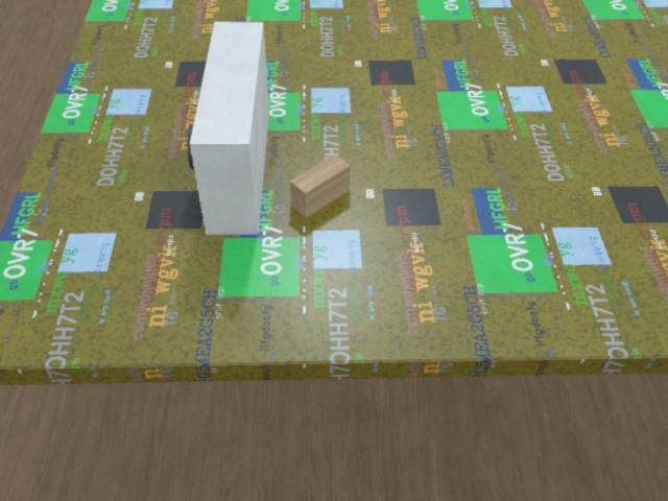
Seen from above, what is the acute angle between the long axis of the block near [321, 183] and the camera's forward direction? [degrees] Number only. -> 46
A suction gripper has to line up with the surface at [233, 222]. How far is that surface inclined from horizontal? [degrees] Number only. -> 90
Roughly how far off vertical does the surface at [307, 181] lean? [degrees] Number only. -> 90
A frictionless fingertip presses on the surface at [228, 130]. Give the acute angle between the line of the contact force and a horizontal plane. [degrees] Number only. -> 90
